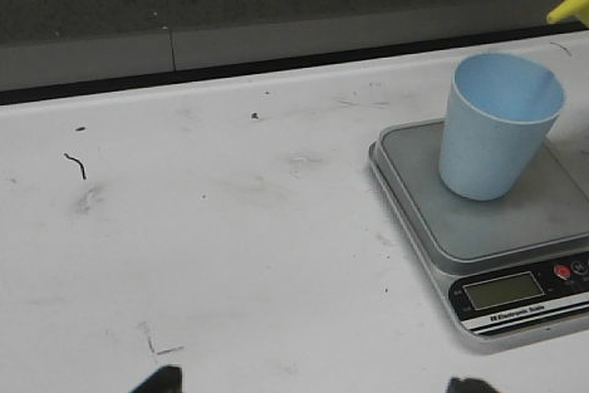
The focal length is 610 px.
Prompt: If only the right half of the picture were blacked out, would the scale at (523, 266) be mostly blacked out too?
Response: yes

Prompt: Placing a thin print of this photo face up on a lightbox and looking down, which side would the cup appear on: right or left?
Response: right

